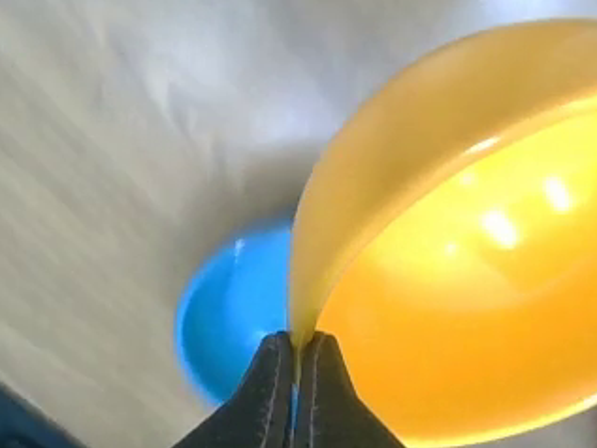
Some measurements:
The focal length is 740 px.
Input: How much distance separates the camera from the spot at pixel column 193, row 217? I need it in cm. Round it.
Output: Maybe 36 cm.
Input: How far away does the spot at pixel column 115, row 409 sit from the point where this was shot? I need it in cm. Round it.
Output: Somewhere near 42 cm.
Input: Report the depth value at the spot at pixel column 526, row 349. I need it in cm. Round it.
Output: Approximately 19 cm.
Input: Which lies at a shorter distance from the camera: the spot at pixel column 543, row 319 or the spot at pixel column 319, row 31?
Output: The spot at pixel column 543, row 319 is closest.
